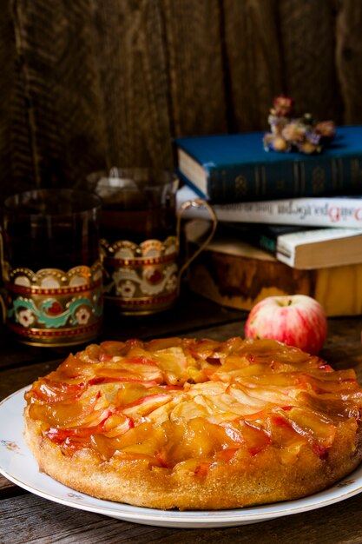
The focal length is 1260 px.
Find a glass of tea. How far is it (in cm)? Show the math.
Position in the image: (140, 237)
Edge pixels: (134, 168), (145, 312)
Size in pixels = √((145 − 134)² + (312 − 168)²) = 144 px
Actual size ≈ 11.2 cm
Distance from the camera = focal length × actual size ÷ size in pixels = 1260 × 11.2 ÷ 144 = 98.0 cm
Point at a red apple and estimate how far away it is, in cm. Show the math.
Position in the image: (289, 321)
Edge pixels: (248, 315), (326, 328)
Size in pixels = √((326 − 248)² + (328 − 315)²) = 79 px
Actual size ≈ 5.7 cm
Distance from the camera = focal length × actual size ÷ size in pixels = 1260 × 5.7 ÷ 79 = 90.9 cm
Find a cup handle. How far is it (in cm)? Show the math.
Position in the image: (210, 235)
Edge pixels: (179, 290), (200, 198)
Size in pixels = √((200 − 179)² + (290 − 198)²) = 94 px
Actual size ≈ 7.4 cm
Distance from the camera = focal length × actual size ÷ size in pixels = 1260 × 7.4 ÷ 94 = 99.2 cm
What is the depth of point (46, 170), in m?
1.06
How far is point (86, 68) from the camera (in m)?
1.06
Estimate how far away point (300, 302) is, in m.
0.92
